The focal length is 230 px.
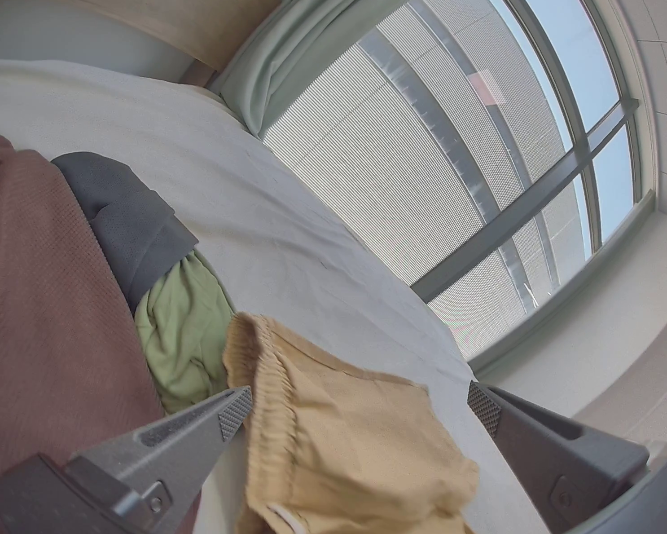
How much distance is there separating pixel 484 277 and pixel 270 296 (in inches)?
63.21

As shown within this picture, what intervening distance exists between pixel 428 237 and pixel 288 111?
104.6cm

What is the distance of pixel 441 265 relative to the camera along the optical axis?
144.9 centimetres

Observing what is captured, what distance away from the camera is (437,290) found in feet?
4.568

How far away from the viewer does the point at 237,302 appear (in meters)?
0.246

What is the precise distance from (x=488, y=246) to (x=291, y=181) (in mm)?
1200

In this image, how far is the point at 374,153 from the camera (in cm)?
106.9

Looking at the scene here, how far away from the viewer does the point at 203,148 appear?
0.402 metres

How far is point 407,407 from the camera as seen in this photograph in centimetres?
34.4

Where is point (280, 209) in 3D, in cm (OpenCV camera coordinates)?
(-12.3, -13.3, 52.5)

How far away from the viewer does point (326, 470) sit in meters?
0.119

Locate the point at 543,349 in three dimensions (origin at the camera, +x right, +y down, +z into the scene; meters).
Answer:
(1.785, 0.705, 1.444)

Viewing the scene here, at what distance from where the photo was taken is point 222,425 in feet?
0.216

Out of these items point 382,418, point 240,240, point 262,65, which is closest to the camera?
point 382,418

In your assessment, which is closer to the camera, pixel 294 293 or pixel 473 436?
pixel 294 293

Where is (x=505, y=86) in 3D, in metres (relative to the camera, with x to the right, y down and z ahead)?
(0.925, -1.017, 0.877)

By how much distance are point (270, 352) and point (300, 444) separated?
6.3 cm

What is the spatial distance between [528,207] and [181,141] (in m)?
1.696

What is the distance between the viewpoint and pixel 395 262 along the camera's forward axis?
142.3 cm

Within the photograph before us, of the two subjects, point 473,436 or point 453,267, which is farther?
point 453,267

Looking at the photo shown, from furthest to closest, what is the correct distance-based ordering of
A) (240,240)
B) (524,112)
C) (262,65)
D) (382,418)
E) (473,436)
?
(524,112), (262,65), (473,436), (240,240), (382,418)

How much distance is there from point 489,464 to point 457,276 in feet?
3.655
